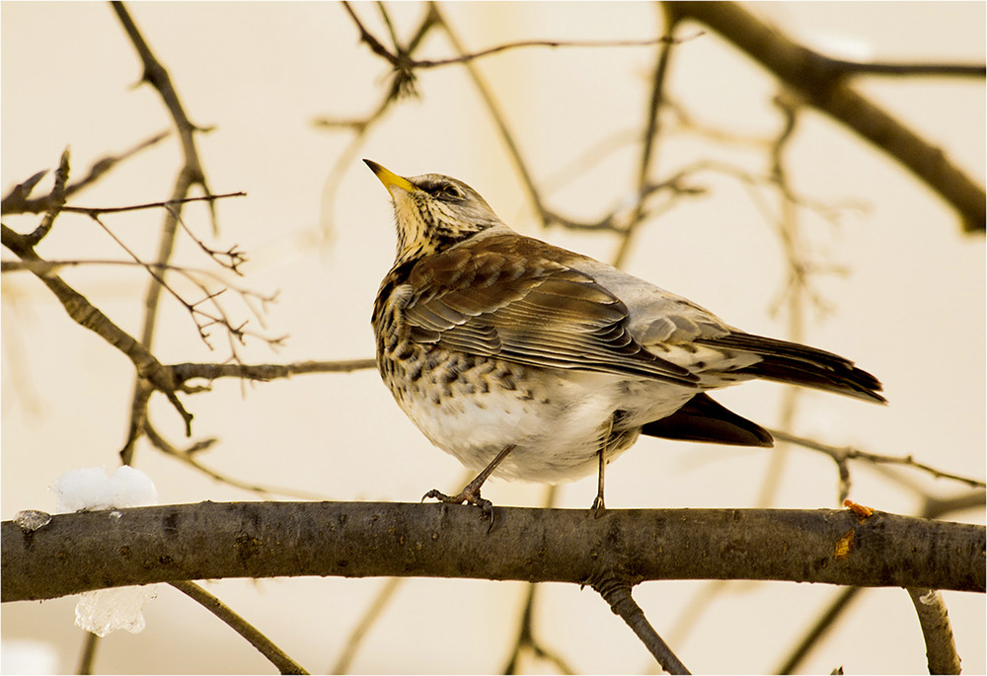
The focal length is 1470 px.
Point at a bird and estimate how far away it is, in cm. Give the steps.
Position in the image: (554, 349)
Edge pixels: (376, 298), (885, 401)
Apparent span = sqrt((885 - 376)**2 + (401 - 298)**2) = 519 px
Physical span ~ 20.5 cm
Depth = focal length * physical span / apparent span = 1470 * 20.5 / 519 = 58.1 cm
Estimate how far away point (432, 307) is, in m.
0.606
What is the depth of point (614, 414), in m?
0.576
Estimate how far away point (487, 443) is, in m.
0.581
